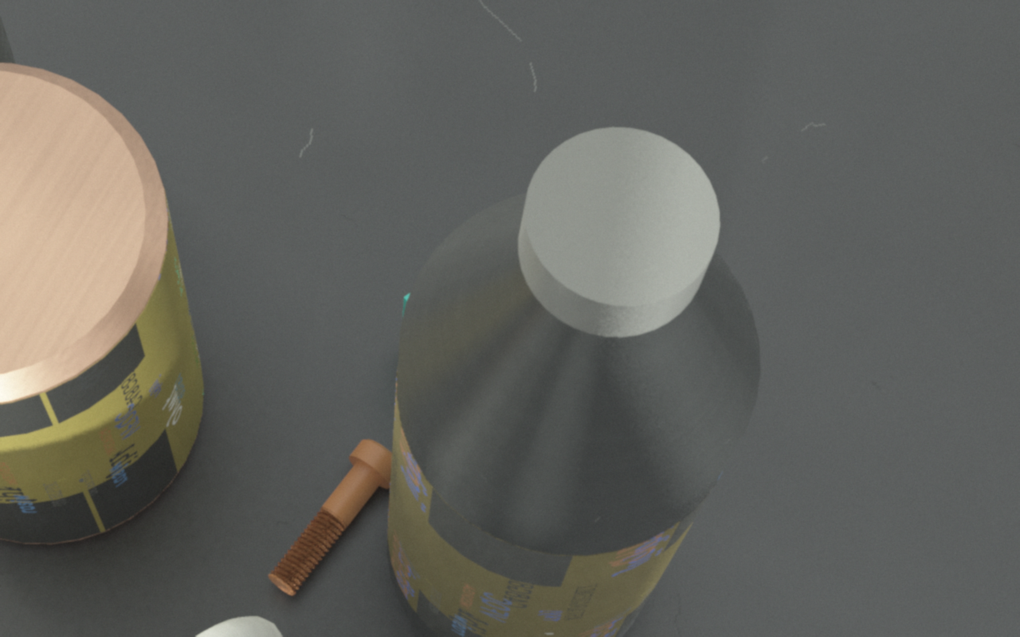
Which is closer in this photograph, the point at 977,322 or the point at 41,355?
the point at 41,355

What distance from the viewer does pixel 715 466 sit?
13.76 inches

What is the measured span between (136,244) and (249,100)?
0.468 ft

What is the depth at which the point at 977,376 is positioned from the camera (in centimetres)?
51.0

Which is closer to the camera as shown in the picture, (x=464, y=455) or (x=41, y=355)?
(x=464, y=455)

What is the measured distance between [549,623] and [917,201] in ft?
0.582

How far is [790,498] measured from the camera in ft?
1.620

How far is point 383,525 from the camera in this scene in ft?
1.586

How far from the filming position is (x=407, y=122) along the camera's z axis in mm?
524

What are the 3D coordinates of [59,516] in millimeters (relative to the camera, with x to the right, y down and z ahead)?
(-103, 45, 452)

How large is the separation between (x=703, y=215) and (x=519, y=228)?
39 mm

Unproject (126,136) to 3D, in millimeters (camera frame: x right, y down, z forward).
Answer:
(-77, -36, 397)

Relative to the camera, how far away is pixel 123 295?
0.384 metres

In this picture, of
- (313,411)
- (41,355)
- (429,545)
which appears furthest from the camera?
(313,411)

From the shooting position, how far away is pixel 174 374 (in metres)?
0.434

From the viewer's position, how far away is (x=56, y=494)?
0.436m

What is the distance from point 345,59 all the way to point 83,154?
14.7 cm
